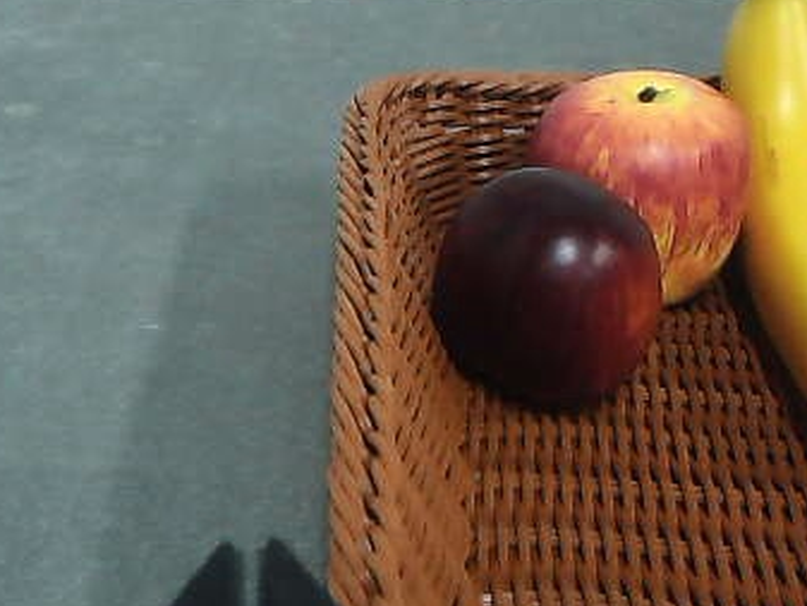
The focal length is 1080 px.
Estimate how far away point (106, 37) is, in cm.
63.2
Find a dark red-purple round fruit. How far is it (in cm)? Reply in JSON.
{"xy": [547, 286], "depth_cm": 29.0}
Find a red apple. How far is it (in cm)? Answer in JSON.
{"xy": [657, 137], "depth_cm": 32.6}
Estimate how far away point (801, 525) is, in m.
0.279
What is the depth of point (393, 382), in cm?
24.2
